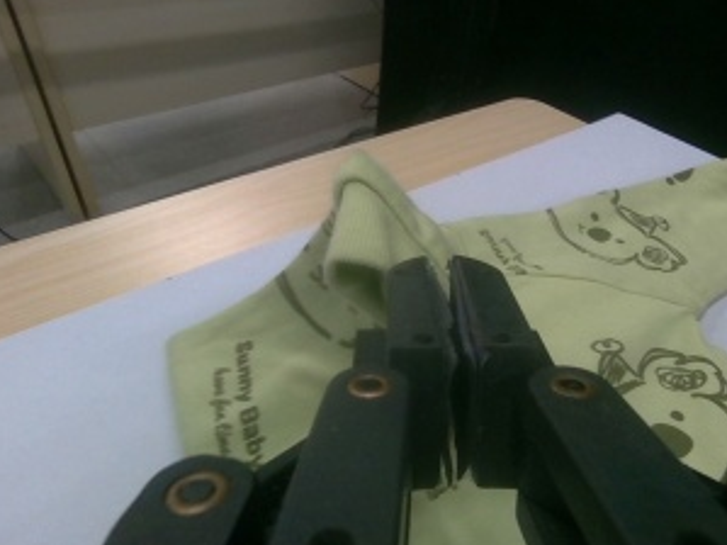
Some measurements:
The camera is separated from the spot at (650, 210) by 12.9 inches.
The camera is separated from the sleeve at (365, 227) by 6.1 inches.
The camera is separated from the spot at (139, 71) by 49.1 inches.
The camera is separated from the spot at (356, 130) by 71.7 inches.
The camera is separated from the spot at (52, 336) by 9.3 inches.
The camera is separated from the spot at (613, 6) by 37.3 inches.
